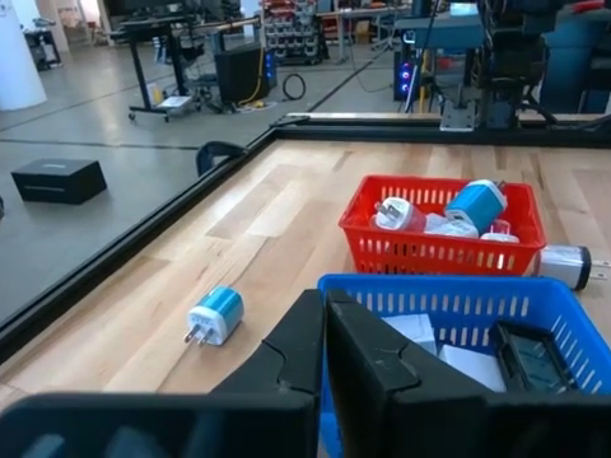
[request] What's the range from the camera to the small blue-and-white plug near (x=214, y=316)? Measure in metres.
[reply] 0.30 m
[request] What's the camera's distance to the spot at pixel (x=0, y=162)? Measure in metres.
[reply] 3.36 m
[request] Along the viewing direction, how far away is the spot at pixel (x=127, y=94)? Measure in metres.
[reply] 5.04 m
